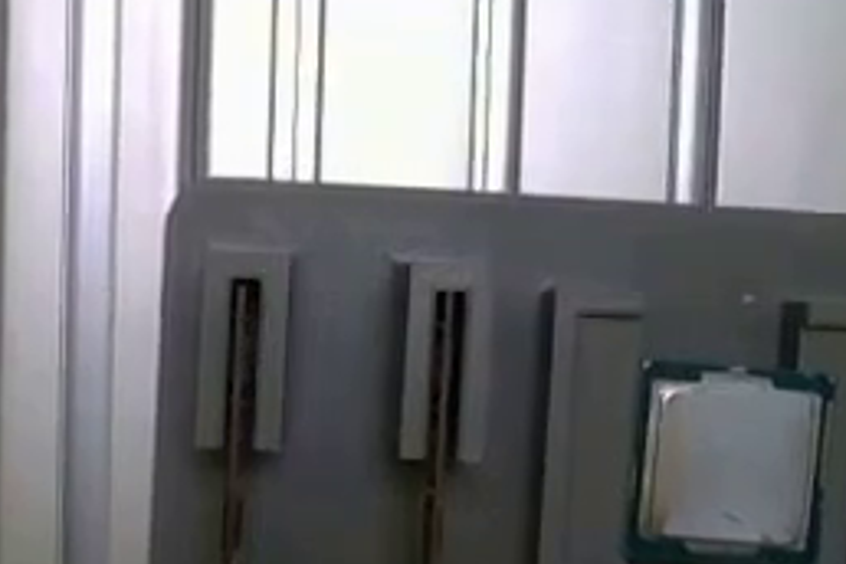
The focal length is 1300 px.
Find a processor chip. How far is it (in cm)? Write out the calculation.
Pixel: (732, 437)
Opposite edges: (638, 461), (817, 475)
Size in pixels = √((817 - 638)² + (475 - 461)²) = 180 px
Physical size ≈ 3.4 cm
Distance from the camera = focal length × physical size / size in pixels = 1300 × 3.4 / 180 = 24.6 cm
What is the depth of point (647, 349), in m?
0.243
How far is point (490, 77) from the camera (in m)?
0.251
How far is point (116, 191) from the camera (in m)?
0.252
